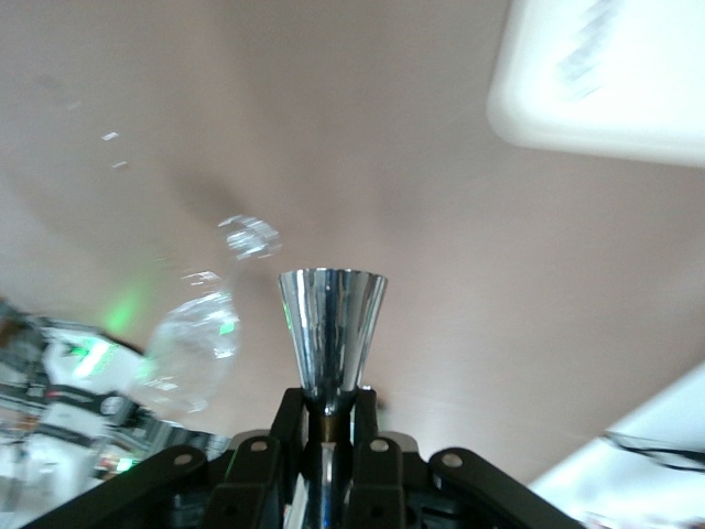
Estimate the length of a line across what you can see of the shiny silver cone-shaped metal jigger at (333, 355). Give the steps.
Actual size ≈ 5.0 cm
Endpoints: (333, 269), (333, 414)
Apparent size = 414 - 269 = 145 px
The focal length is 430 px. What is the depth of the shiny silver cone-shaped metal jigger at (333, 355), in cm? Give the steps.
Depth = focal length × actual size / apparent size = 430 × 5.0 / 145 = 14.8 cm
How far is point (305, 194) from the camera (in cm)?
41.9
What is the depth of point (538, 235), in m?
0.391
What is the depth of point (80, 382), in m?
0.853
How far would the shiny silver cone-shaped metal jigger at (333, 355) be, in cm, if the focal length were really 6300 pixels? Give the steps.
Depth = focal length × actual size / apparent size = 6300 × 5.0 / 145 = 217.2 cm
